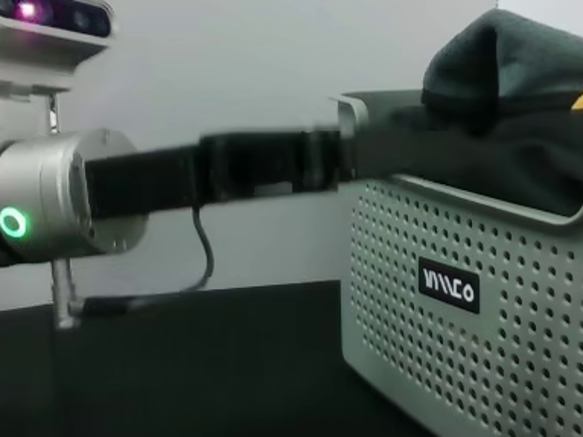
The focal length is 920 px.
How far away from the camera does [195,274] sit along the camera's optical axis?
0.827m

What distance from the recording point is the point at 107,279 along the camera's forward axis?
2.635ft

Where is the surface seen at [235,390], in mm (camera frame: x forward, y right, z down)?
(618, -38, 115)

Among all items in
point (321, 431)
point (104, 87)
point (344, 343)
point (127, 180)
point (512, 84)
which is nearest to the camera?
point (127, 180)

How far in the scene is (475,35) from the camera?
502mm

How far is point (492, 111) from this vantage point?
51.8 cm

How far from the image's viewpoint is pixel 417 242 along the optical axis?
53.6 centimetres

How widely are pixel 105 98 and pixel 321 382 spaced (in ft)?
0.978

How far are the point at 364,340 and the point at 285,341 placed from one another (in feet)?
0.361

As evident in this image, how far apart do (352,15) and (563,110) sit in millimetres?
357

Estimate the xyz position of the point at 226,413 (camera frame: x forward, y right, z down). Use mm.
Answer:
(586, -41, 123)

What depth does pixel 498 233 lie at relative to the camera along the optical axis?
467 millimetres

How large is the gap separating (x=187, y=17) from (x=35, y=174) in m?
0.412

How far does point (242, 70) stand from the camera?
785mm

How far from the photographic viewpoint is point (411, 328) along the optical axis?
0.554m

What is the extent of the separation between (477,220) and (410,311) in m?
0.095

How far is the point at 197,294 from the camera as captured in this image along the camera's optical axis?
2.685 ft

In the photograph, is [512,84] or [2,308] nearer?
[512,84]

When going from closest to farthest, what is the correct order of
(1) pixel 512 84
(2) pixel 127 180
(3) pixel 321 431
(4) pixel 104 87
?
(2) pixel 127 180, (1) pixel 512 84, (3) pixel 321 431, (4) pixel 104 87

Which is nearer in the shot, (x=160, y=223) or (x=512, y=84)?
(x=512, y=84)

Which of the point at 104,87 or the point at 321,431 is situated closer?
the point at 321,431

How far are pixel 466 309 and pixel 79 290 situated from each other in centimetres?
40.6

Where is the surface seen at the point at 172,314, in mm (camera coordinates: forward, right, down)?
(765, -98, 79)
